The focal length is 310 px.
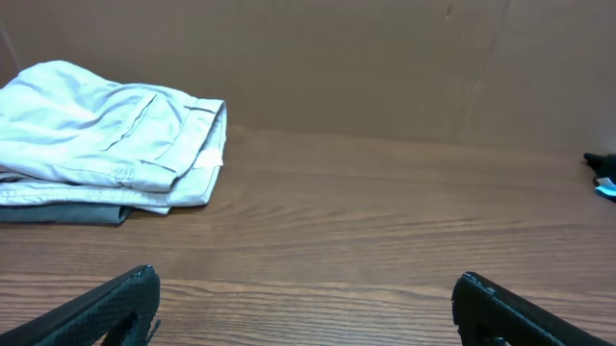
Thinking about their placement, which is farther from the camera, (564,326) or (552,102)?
(552,102)

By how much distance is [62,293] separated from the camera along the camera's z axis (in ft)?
0.86

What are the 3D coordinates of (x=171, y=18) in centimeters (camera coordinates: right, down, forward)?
(-21.6, -24.6, 49.0)

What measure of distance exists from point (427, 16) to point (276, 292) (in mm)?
489

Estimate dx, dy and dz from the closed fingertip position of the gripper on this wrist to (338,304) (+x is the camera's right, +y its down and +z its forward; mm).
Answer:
(28, 86, 190)

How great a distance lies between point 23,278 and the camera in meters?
0.27

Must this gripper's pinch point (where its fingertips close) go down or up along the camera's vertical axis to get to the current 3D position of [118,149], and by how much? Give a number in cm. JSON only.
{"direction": "up", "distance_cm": 6.3}

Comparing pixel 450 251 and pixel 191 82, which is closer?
pixel 450 251

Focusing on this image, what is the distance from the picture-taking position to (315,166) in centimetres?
50.0

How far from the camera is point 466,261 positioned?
353 mm

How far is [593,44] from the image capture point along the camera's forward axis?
0.56 metres

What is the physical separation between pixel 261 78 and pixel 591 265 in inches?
21.19

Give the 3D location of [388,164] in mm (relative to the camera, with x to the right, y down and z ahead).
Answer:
(136, -16, 536)

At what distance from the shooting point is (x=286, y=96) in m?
0.57

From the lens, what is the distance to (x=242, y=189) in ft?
1.38

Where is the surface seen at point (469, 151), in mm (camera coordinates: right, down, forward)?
(323, -45, 627)

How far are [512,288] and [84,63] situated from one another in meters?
0.70

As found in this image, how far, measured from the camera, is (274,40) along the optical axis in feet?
1.70

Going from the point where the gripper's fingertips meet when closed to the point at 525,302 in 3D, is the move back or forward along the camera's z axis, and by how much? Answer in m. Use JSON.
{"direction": "back", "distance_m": 0.023}

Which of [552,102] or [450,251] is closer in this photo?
[450,251]

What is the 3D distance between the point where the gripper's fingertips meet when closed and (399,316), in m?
0.23

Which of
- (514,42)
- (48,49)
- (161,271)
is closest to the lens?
(161,271)

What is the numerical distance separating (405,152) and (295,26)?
29.6cm

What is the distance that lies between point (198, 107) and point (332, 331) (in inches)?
14.28

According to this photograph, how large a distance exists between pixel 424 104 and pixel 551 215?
0.911ft

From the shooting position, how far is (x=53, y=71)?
0.44m

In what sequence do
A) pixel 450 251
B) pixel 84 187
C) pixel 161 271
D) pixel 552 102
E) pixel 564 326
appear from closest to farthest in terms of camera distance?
1. pixel 564 326
2. pixel 161 271
3. pixel 84 187
4. pixel 450 251
5. pixel 552 102
